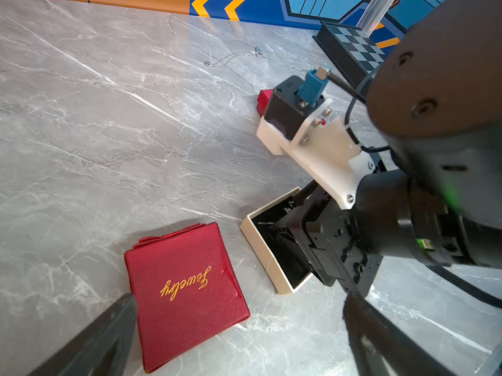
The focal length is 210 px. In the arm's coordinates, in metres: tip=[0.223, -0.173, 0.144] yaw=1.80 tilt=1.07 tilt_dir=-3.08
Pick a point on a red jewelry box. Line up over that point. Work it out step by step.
Red jewelry box: pixel (186, 290)
Going straight down, the gripper lands at: (207, 316)
Offset right in the picture ≈ -0.020 m
Offset up in the picture ≈ 0.017 m
Picture right, in the arm's axes = (cos(yaw), sin(yaw)) = (cos(1.80), sin(1.80)) = (-0.227, 0.974)
Picture up, in the arm's axes = (-sin(yaw), cos(yaw)) = (-0.974, -0.227)
Move = offset right * picture right + offset up * picture up = -0.020 * (-0.227, 0.974) + 0.017 * (-0.974, -0.227) = (-0.012, -0.023) m
New position = tip + move = (0.223, -0.173) + (-0.012, -0.023) = (0.211, -0.196) m
Length of the move = sqrt((-0.012)^2 + (-0.023)^2) = 0.026 m
Lined up already (within 0.02 m)? 0.026 >= 0.02, so no
